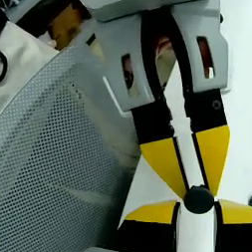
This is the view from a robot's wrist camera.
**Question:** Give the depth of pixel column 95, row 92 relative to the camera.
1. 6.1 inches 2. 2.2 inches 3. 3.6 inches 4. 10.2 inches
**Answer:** 4

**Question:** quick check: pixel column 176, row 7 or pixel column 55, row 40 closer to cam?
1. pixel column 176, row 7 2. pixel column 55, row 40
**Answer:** 1

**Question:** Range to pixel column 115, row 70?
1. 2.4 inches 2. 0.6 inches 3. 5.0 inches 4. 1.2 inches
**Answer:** 3

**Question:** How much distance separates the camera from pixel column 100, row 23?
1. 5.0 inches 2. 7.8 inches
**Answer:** 1

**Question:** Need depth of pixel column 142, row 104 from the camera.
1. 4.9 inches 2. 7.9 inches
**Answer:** 1

